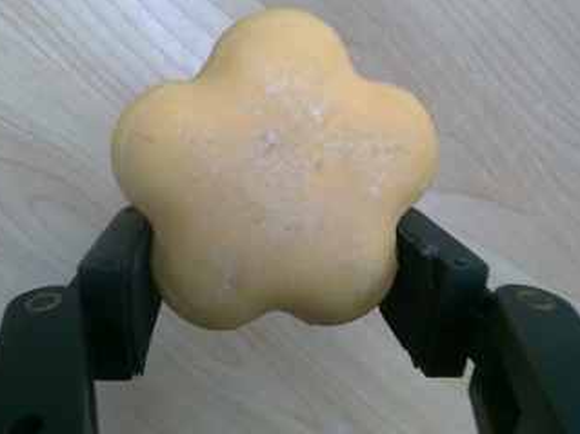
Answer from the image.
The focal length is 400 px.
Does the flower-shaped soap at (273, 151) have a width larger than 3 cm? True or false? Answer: true
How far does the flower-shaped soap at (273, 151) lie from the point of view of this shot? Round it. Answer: 7 cm
